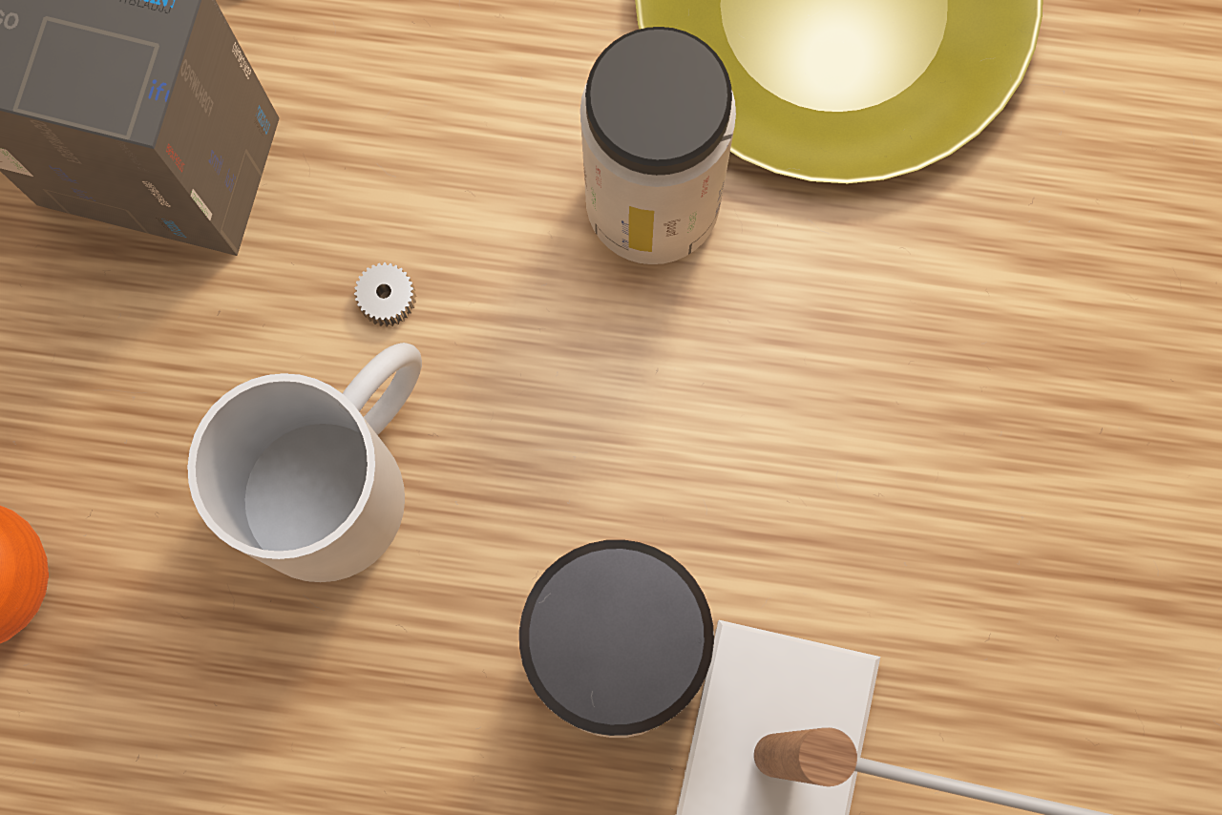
measured depth of the gear at pixel (383, 283) (centimeters)	82
depth reading for the mug at pixel (305, 469) (centimeters)	81
estimated depth of the jar at pixel (656, 143) (centimeters)	69
the can at pixel (616, 637) depth (from camera) (centimeters)	69
the spot at pixel (265, 127) observed depth (centimeters)	83
distance between the jar at pixel (656, 143) and the can at pixel (616, 637) (centimeters)	19
lens-to-spot at pixel (77, 203) distance (centimeters)	81
depth reading for the spot at pixel (377, 430) (centimeters)	79
